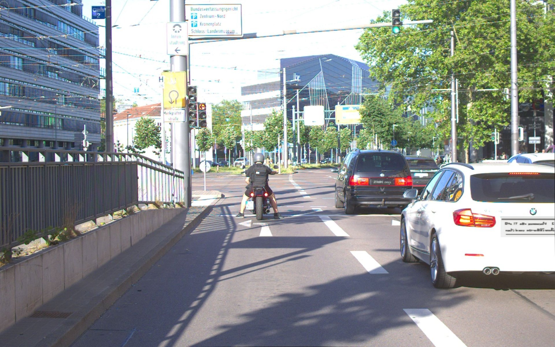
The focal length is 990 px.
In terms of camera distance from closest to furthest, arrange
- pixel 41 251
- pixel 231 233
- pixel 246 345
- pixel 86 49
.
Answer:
pixel 246 345, pixel 41 251, pixel 231 233, pixel 86 49

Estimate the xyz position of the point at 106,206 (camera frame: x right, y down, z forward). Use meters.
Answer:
(-2.23, 0.47, 13.04)

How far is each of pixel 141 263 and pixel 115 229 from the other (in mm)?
613

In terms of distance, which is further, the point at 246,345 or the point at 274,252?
the point at 274,252

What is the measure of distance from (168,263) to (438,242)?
4.31m

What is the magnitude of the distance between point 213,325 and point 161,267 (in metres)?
4.75

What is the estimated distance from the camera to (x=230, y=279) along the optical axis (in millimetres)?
12549

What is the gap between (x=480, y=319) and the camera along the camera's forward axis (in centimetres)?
943

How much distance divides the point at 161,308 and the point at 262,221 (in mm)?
13554

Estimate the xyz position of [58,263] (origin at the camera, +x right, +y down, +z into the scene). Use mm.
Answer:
(-2083, 891, 9493)

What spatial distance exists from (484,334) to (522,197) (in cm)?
233

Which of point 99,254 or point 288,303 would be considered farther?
point 99,254

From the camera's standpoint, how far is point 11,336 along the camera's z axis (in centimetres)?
780

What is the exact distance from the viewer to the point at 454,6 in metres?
78.1

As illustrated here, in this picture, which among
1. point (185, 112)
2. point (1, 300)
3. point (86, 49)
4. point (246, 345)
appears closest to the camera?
point (1, 300)

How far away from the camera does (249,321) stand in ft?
30.3

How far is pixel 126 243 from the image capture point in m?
13.8

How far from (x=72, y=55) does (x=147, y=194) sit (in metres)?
22.9

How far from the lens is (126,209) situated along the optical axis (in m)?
14.8

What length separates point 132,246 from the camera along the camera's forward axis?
14.4 meters

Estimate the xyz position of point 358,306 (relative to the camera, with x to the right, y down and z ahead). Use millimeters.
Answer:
(848, 1402, 10199)

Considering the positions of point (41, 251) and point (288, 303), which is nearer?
point (41, 251)

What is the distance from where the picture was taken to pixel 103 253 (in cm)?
1192
